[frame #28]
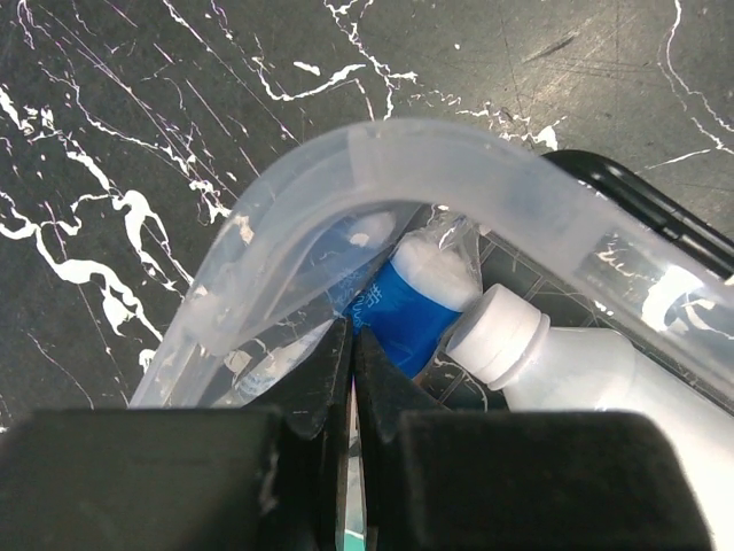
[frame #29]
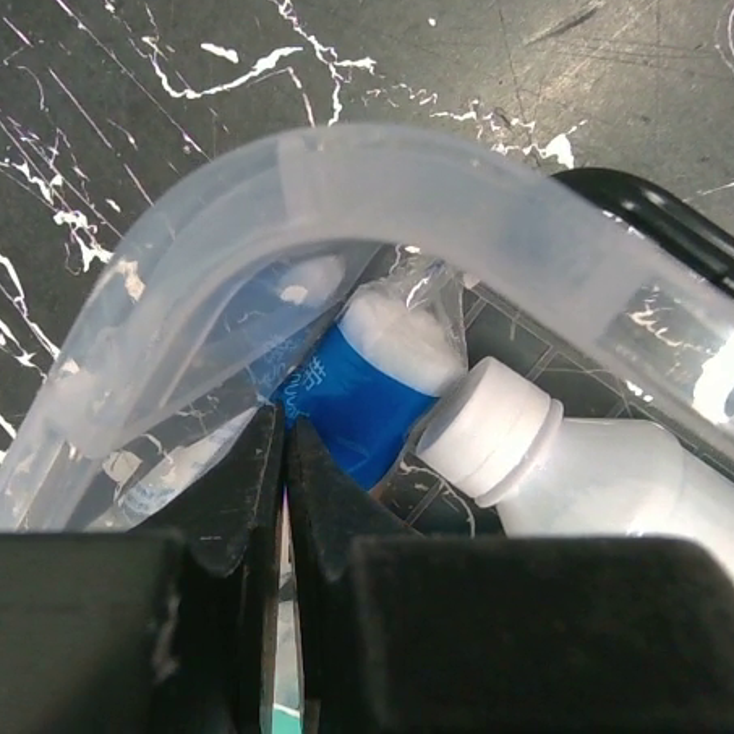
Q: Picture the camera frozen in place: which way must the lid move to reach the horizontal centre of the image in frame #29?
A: left
